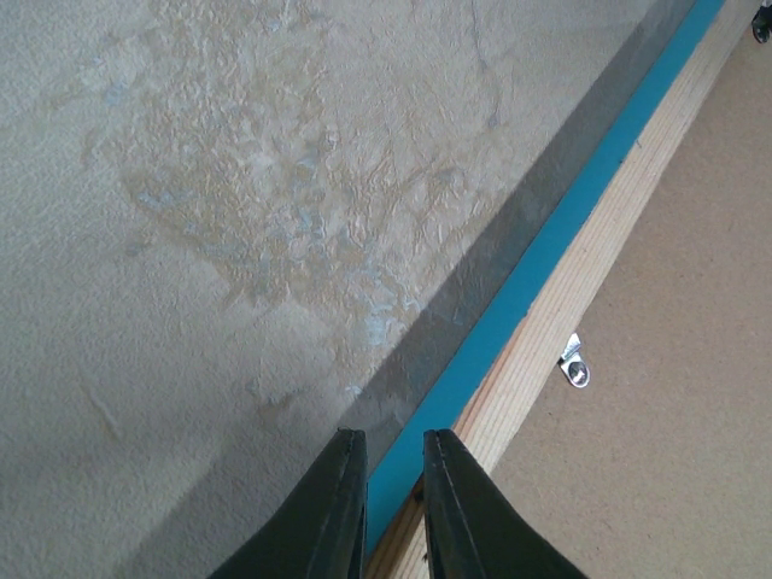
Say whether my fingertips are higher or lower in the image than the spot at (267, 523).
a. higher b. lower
a
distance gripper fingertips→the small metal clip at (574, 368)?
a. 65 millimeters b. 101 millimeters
a
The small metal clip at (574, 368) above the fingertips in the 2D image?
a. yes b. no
a
